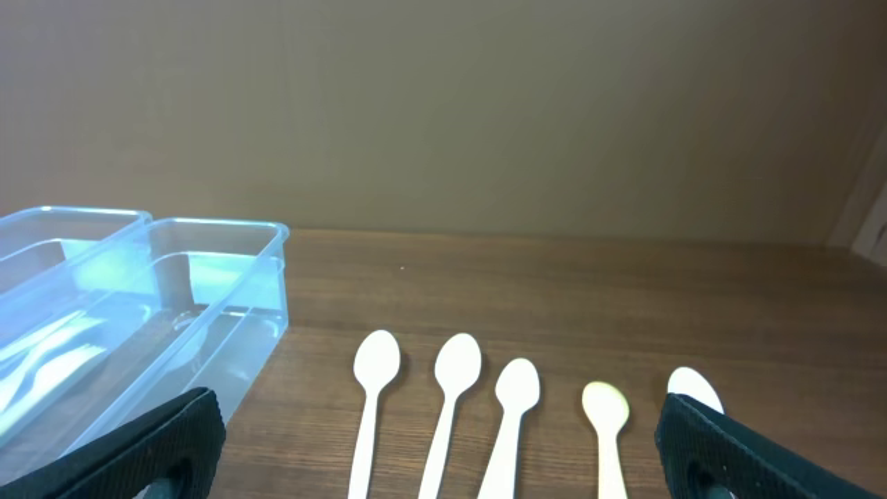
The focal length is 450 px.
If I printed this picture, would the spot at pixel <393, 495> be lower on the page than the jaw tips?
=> yes
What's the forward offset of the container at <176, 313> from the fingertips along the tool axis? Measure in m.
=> 0.300 metres
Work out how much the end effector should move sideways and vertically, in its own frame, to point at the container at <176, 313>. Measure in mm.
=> 261 millimetres left and 171 millimetres down
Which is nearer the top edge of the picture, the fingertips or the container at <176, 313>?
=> the container at <176, 313>
